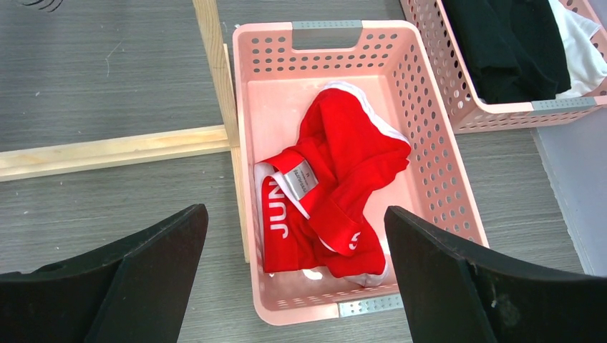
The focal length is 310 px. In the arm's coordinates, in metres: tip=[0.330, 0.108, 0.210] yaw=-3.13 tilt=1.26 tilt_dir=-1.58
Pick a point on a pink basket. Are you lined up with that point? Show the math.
Pink basket: pixel (283, 74)
Going straight down, the gripper lands at: (282, 260)
Error right in the picture: about -0.003 m
Error up in the picture: about 0.230 m
Picture right, in the arm's axes = (cos(yaw), sin(yaw)) = (cos(-3.13), sin(-3.13)) = (-1.000, -0.012)
Picture up, in the arm's axes = (-sin(yaw), cos(yaw)) = (0.012, -1.000)
Move = error right * picture right + error up * picture up = -0.003 * (-1.000, -0.012) + 0.230 * (0.012, -1.000) = (0.006, -0.230) m
New position = tip + move = (0.330, 0.108) + (0.006, -0.230) = (0.336, -0.122) m
Length of the move = sqrt(0.006^2 + (-0.230)^2) = 0.230 m
Lined up (within 0.02 m)? 0.230 >= 0.02, so no
